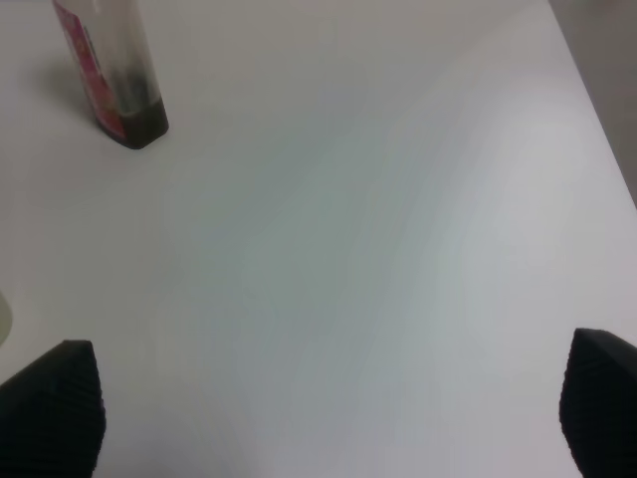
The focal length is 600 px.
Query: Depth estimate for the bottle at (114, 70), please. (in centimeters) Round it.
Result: 42 centimetres
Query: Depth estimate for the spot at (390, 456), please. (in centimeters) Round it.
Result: 32 centimetres
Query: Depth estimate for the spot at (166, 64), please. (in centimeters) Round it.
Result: 53 centimetres
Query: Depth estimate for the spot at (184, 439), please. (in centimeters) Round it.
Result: 32 centimetres
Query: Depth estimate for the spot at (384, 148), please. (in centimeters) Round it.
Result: 47 centimetres
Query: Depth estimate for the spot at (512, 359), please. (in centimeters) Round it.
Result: 36 centimetres
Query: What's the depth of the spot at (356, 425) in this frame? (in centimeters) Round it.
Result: 33 centimetres
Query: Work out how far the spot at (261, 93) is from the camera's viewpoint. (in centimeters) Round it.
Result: 51 centimetres
